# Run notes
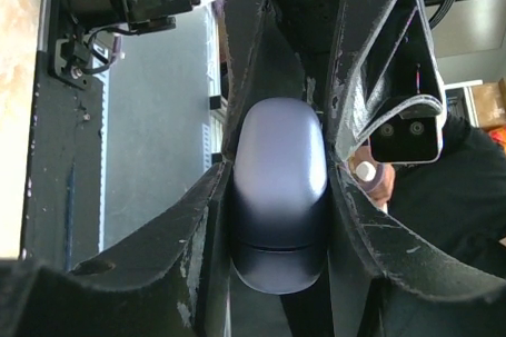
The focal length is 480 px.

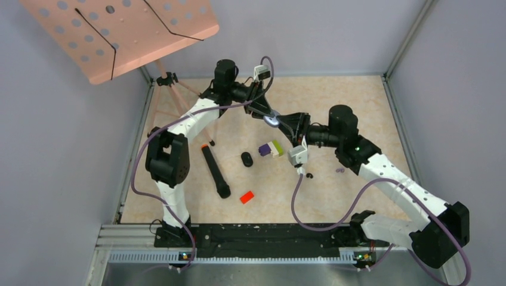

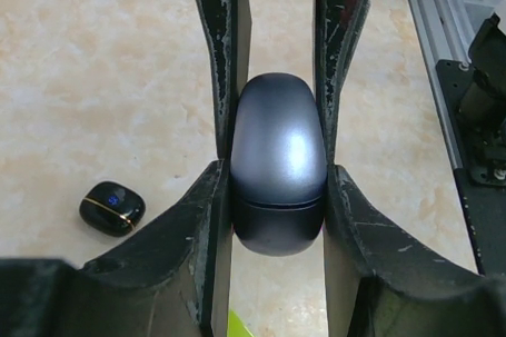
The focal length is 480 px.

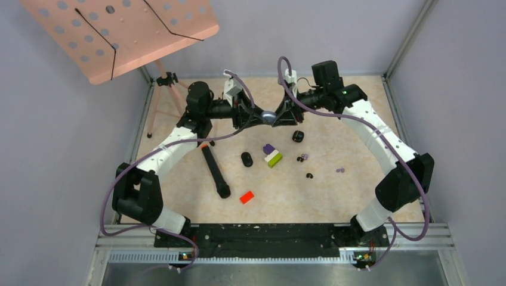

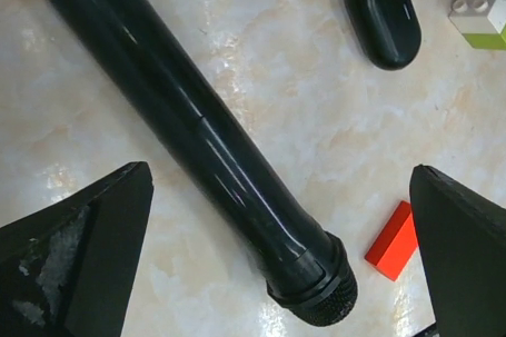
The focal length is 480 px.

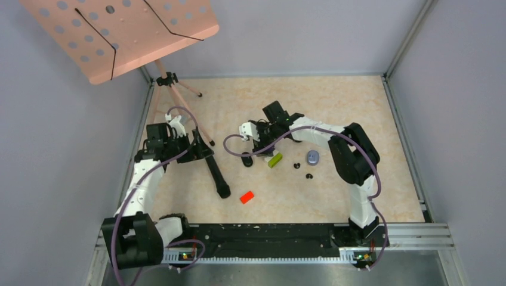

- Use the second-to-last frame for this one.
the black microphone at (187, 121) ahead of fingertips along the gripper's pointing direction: 5.4cm
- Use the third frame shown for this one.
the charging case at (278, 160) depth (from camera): 12.5cm
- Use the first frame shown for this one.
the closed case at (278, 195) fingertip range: 3.1cm
